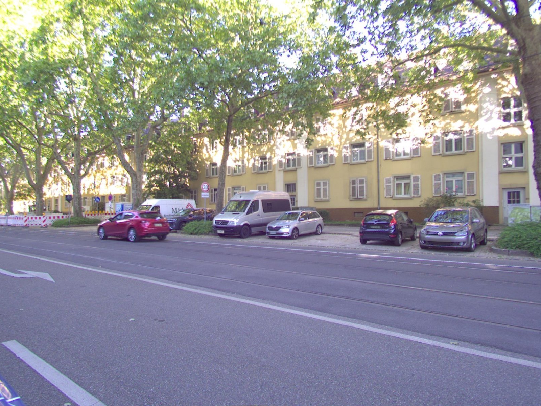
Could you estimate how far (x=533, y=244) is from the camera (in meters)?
11.3

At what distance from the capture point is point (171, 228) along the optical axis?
1512 cm

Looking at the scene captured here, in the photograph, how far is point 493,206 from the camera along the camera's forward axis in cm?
2297

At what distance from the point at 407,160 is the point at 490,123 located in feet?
18.2

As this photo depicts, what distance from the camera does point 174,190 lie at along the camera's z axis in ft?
121

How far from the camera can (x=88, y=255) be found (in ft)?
35.1

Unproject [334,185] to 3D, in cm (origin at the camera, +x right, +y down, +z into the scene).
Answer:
(552, -145, 2978)

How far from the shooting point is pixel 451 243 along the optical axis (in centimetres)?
1227

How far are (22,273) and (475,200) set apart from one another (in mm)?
25554

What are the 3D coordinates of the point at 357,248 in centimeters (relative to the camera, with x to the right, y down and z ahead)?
(358, 180, 1407)

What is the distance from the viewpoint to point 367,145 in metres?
28.1

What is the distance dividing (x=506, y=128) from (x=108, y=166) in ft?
163

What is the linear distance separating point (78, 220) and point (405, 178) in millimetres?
30485

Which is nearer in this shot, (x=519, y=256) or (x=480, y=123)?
(x=519, y=256)

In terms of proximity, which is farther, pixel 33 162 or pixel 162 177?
pixel 33 162

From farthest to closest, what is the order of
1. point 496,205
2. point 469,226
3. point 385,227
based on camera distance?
point 496,205, point 385,227, point 469,226

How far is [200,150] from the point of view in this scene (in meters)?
39.8

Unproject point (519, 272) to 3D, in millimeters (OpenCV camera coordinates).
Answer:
(5458, 1477, 7713)

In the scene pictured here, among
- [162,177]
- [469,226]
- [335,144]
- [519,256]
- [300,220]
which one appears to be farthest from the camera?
[162,177]

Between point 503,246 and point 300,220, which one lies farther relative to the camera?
point 300,220

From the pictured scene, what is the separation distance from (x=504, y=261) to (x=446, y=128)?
57.5ft

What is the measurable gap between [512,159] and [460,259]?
23021 mm

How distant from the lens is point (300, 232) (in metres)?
18.1
